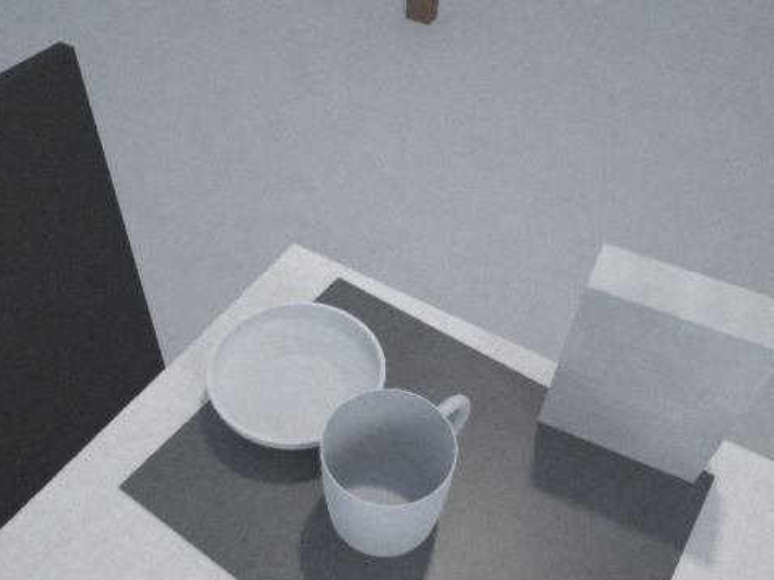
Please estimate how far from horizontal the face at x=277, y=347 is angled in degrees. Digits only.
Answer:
29
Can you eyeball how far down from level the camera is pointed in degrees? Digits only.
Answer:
46
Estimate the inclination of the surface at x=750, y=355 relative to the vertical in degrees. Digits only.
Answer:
0
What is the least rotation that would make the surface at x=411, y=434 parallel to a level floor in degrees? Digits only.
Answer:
86
